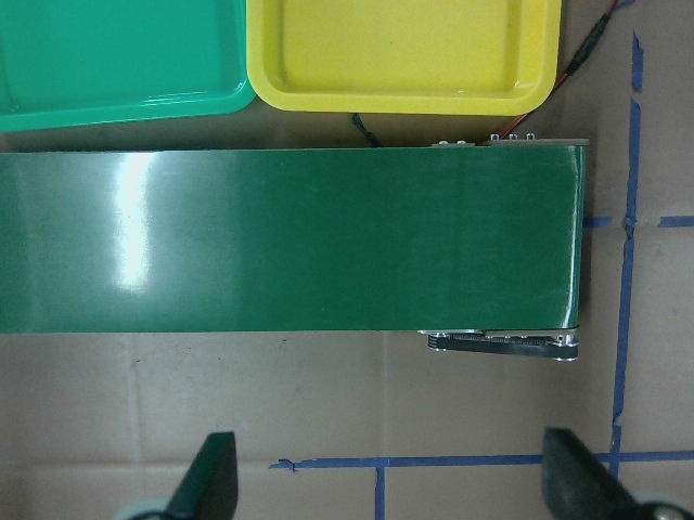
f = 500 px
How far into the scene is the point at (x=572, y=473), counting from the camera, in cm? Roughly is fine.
It's 13cm away.
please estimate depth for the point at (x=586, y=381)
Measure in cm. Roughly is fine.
The camera is 50cm from the point at (x=586, y=381).
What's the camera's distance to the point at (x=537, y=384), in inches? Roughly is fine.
20in, roughly.
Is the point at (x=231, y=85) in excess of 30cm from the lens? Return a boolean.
True
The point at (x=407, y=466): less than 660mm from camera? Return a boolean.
True
